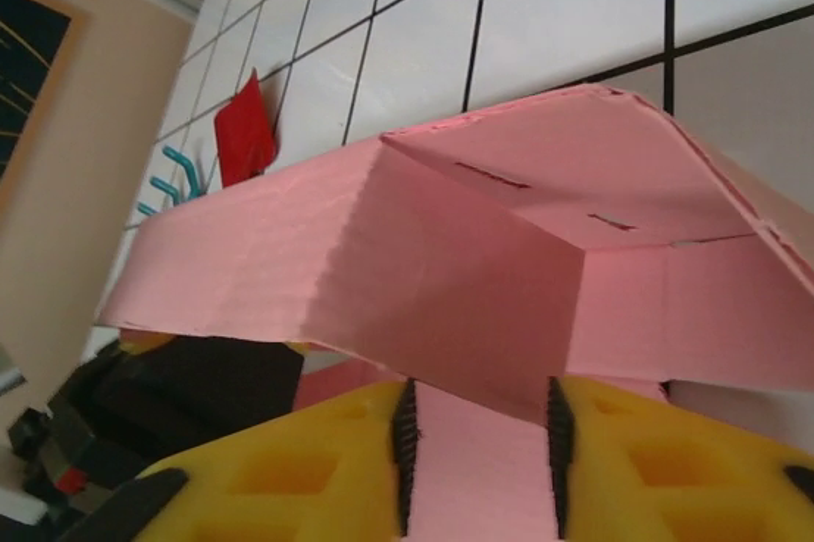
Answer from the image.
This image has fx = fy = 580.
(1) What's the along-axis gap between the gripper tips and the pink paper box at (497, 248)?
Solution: 3.6 centimeters more.
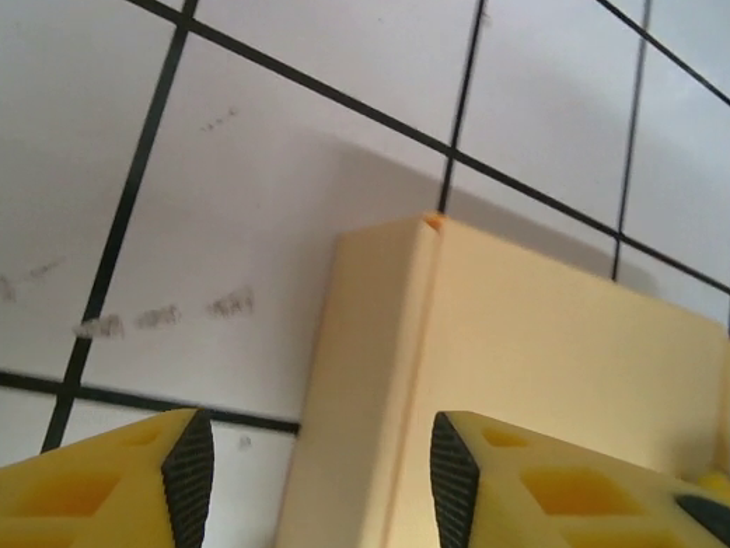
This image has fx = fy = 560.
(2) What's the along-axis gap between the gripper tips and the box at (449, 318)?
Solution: 4.7 centimeters more.
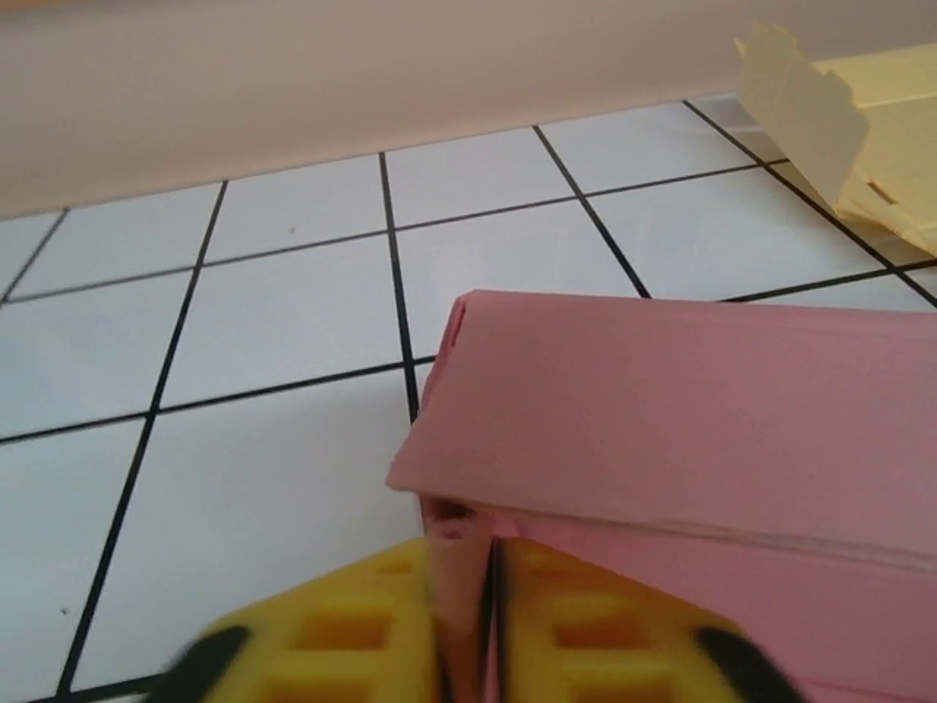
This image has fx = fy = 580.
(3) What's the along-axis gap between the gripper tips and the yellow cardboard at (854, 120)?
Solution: 16.5 centimeters more.
